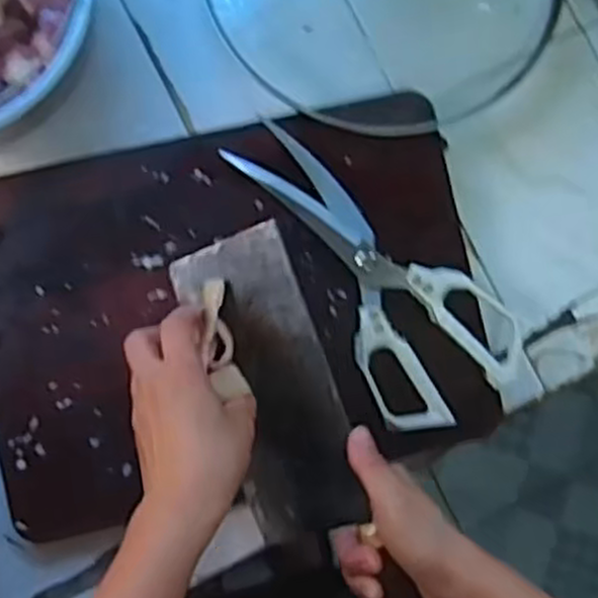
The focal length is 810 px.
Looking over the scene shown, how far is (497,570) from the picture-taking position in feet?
1.533

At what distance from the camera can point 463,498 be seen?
1254 mm

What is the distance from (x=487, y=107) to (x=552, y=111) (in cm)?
5.4

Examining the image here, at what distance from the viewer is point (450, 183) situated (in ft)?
1.917

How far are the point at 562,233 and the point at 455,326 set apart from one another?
0.385ft

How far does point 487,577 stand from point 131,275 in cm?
29.9

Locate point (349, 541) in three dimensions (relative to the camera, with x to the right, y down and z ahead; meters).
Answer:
(0.032, 0.156, 0.521)

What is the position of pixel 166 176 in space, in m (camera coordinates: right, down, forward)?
(-0.092, -0.085, 0.558)

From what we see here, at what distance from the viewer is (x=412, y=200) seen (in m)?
0.559

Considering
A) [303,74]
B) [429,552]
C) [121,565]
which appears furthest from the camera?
[303,74]

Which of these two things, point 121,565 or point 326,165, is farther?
point 326,165

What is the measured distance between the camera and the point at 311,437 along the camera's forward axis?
52.5 centimetres

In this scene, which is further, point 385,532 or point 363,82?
point 363,82

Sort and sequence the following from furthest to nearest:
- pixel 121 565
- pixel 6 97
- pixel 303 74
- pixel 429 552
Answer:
pixel 303 74
pixel 6 97
pixel 429 552
pixel 121 565

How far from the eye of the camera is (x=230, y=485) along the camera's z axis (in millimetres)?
461

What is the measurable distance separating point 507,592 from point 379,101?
335 millimetres

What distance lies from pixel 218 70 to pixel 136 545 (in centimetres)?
33.0

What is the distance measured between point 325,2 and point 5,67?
0.772 feet

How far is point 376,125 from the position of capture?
0.567 m

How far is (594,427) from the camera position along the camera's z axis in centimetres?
131.4

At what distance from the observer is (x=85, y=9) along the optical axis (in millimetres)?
518

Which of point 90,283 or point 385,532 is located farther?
point 90,283

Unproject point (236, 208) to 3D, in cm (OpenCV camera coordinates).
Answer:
(-4.4, -6.3, 56.4)
